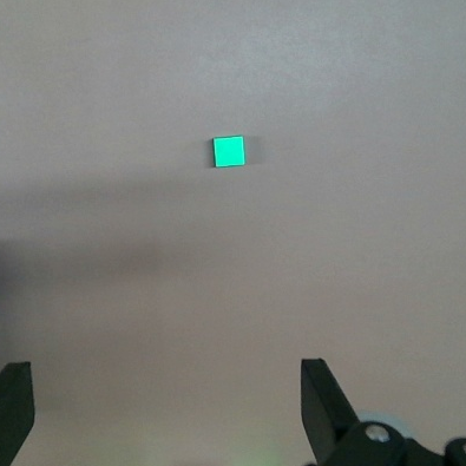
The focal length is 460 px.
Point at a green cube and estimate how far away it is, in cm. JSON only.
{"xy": [227, 148], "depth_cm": 56.4}
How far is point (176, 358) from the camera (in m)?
0.651
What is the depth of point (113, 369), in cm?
65.8
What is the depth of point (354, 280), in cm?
61.7
